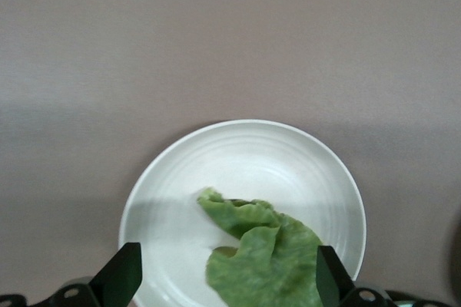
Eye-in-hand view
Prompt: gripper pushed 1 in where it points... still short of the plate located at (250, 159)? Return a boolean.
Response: True

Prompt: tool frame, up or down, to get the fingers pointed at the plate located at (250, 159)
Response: up

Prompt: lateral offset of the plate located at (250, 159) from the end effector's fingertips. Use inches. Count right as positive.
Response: +0.5

